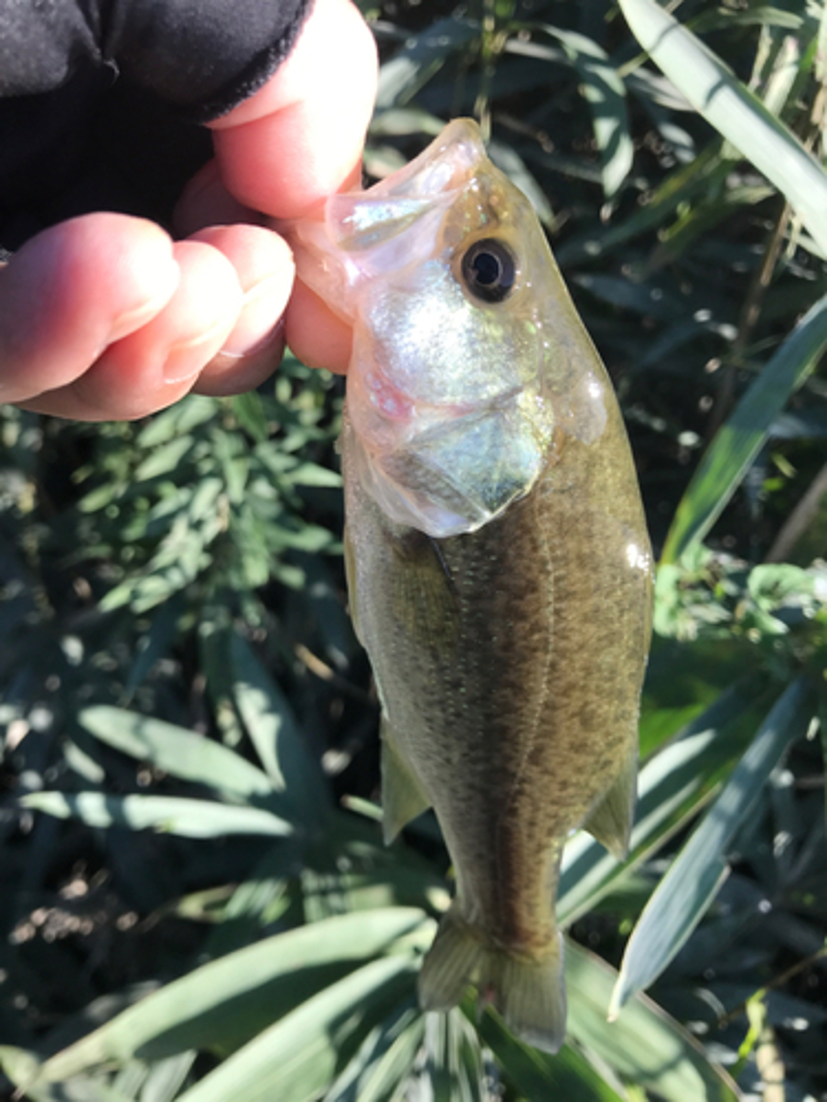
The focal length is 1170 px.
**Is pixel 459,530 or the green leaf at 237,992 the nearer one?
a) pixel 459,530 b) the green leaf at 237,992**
a

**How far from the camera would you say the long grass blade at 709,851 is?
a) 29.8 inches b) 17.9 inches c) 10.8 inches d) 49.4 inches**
c

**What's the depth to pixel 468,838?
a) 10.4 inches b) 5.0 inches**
a

